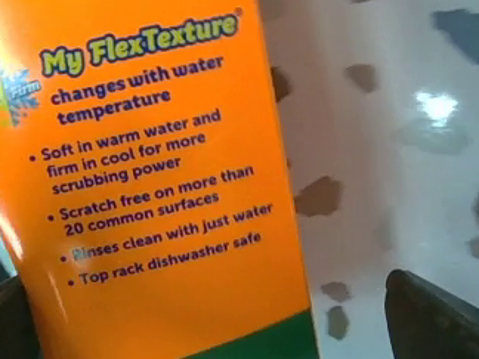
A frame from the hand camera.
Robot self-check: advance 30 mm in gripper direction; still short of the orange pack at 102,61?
no

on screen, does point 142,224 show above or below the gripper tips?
above

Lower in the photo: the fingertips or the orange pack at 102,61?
the fingertips

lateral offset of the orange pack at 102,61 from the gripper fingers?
2.2 cm to the left

